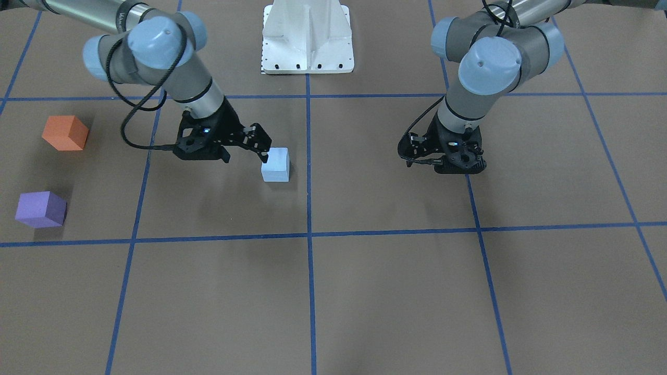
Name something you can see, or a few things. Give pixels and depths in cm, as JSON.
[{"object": "purple foam block", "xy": [35, 210], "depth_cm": 76.4}]
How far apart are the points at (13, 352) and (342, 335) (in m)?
0.646
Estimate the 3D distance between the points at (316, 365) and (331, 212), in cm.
32.9
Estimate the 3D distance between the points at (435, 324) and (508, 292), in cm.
18.5
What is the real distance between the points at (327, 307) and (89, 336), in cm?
48.2
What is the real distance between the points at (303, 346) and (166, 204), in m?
0.452
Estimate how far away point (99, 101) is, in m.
0.961
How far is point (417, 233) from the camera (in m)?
0.849
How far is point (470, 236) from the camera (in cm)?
85.1
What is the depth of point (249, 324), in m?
0.750
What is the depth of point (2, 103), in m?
0.932
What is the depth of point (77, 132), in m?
0.877
